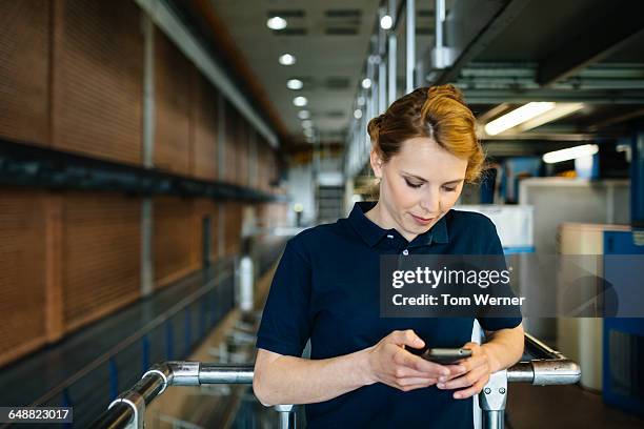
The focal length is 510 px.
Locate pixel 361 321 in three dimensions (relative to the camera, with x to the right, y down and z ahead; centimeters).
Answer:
(9, 25, 119)

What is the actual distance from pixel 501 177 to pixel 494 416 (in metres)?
1.61

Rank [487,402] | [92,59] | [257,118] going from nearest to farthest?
[487,402]
[92,59]
[257,118]

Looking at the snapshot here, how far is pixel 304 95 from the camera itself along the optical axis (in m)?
17.7

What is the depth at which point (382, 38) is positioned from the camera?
546 cm

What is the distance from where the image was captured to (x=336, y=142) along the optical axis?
99.4ft

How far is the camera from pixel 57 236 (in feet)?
22.6

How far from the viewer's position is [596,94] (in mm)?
2252

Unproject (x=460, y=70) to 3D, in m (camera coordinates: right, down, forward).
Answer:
(0.62, -0.65, 2.29)

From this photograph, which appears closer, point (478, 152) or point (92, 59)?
point (478, 152)

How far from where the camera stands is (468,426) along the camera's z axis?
129 centimetres

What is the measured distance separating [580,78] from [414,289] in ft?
5.34

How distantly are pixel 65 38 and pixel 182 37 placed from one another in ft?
16.1

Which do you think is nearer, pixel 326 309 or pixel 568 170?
pixel 326 309

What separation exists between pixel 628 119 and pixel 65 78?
22.4 feet

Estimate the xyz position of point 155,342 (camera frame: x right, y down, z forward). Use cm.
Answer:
(-263, 201, 804)

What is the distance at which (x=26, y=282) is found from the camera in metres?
6.27

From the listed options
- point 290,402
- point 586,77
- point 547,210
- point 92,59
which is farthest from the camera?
point 92,59

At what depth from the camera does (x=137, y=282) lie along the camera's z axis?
9.87 m

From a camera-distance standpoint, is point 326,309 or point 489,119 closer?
point 326,309

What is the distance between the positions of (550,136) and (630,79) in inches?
15.1

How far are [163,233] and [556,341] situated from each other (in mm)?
10013

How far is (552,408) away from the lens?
182cm
